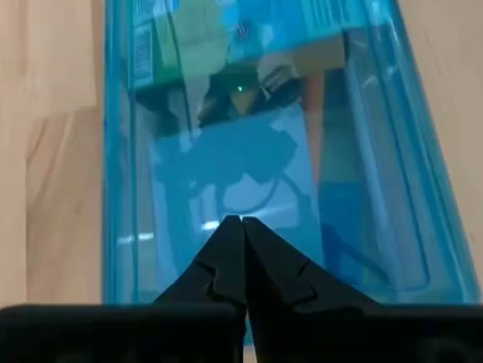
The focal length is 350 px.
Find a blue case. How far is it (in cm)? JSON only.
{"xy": [241, 140], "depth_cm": 17.9}
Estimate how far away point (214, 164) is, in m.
0.18
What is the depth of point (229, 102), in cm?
18.4
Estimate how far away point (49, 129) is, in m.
0.21
